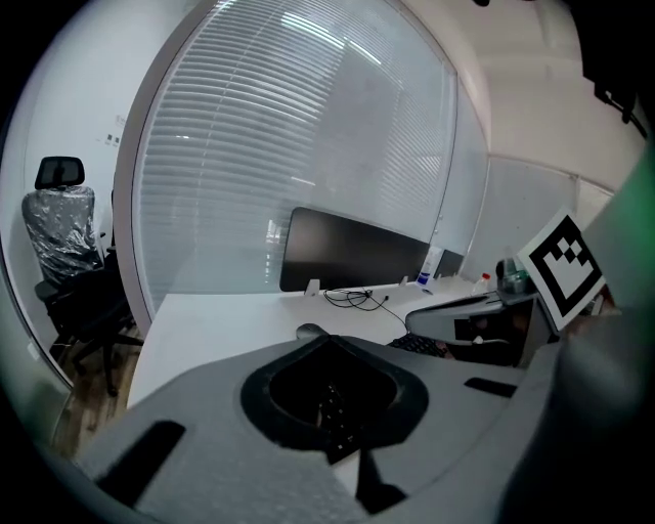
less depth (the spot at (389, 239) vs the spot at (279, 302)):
The spot at (279, 302)
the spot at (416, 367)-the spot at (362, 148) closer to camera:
The spot at (416, 367)
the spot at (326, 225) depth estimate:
41.2cm
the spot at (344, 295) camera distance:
52.6cm
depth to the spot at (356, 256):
51.2cm
